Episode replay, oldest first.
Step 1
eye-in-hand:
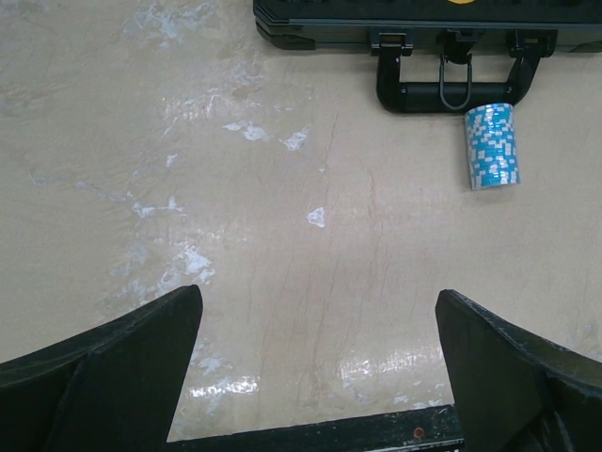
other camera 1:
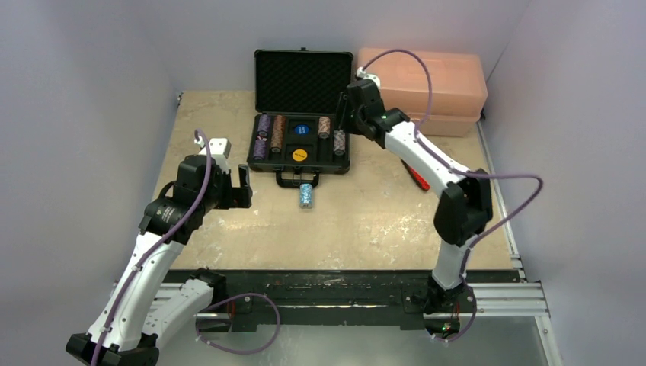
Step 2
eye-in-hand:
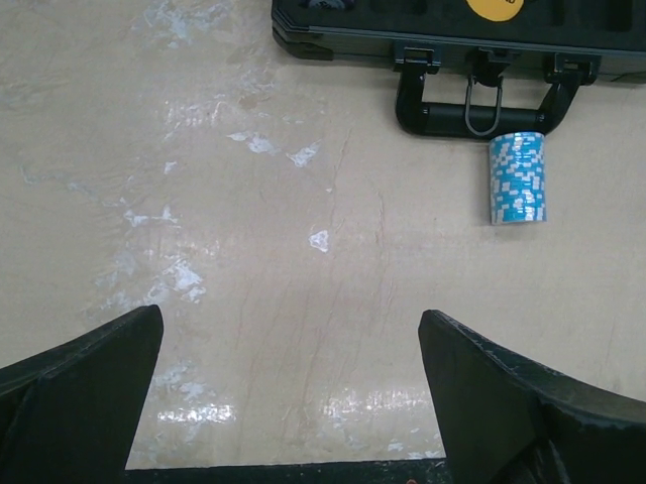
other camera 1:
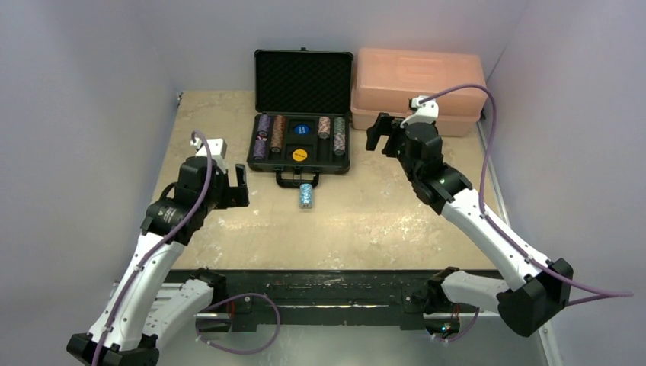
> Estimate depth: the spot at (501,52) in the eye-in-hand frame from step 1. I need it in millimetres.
The spot at (501,52) in the eye-in-hand frame from step 1 sits 357 mm from the camera.
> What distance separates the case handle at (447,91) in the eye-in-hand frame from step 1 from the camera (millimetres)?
Looking through the camera, the case handle at (447,91) in the eye-in-hand frame from step 1 is about 340 mm away.
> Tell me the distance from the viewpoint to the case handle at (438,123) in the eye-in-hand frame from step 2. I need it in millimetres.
Seen from the camera, the case handle at (438,123) in the eye-in-hand frame from step 2 lies at a depth of 348 mm.
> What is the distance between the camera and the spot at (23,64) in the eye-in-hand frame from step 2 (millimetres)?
The spot at (23,64) in the eye-in-hand frame from step 2 is at a depth of 337 mm.
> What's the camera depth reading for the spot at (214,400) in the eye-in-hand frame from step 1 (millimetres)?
The range from the camera to the spot at (214,400) in the eye-in-hand frame from step 1 is 356 mm.
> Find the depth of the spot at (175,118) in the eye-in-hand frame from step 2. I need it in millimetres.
From the lens, the spot at (175,118) in the eye-in-hand frame from step 2 is about 348 mm away.
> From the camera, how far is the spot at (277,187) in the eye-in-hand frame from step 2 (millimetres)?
Seen from the camera, the spot at (277,187) in the eye-in-hand frame from step 2 lies at a depth of 354 mm.
